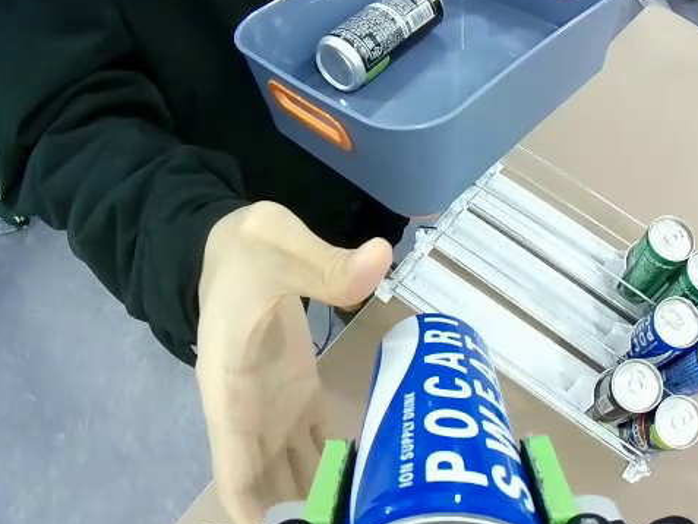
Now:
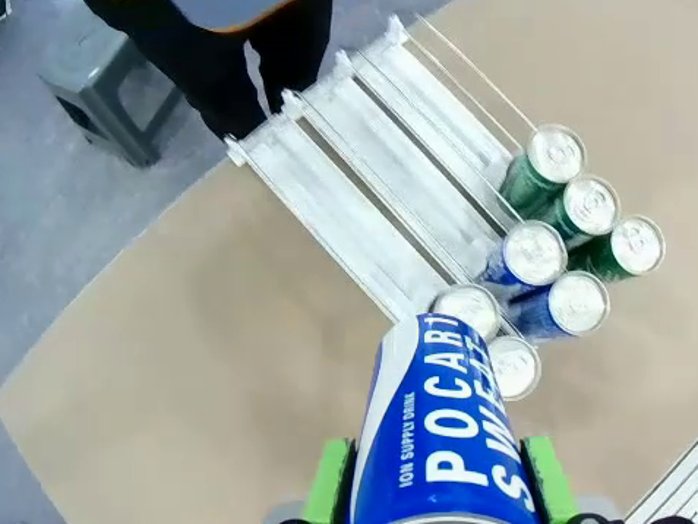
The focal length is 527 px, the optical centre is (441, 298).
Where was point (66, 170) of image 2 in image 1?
[147, 335]
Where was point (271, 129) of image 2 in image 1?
[409, 267]
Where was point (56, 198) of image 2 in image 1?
[141, 362]
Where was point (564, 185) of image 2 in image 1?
[684, 262]
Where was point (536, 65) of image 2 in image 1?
[615, 168]
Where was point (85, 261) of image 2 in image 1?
[182, 420]
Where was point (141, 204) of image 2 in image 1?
hidden
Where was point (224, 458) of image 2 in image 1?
out of view
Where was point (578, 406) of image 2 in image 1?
out of view
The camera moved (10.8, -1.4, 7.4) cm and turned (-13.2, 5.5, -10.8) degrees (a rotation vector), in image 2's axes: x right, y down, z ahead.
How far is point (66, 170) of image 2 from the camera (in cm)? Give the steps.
Same point in image 1: (147, 335)
Lens distortion: too large to triangulate
Depth by eye ≈ 134.7 cm
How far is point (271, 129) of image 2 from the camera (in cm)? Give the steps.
Same point in image 1: (409, 267)
Lens distortion: too large to triangulate
Depth by eye ≈ 53.5 cm
